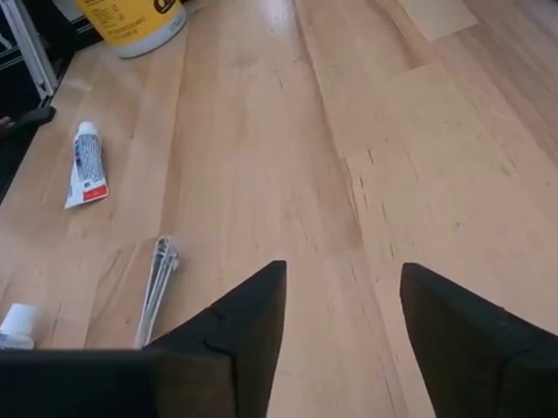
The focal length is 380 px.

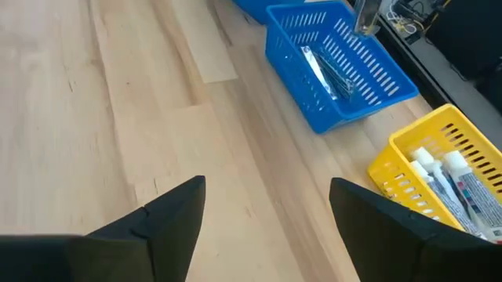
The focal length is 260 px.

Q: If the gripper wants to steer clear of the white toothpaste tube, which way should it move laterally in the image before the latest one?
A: right
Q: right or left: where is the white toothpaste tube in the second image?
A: right
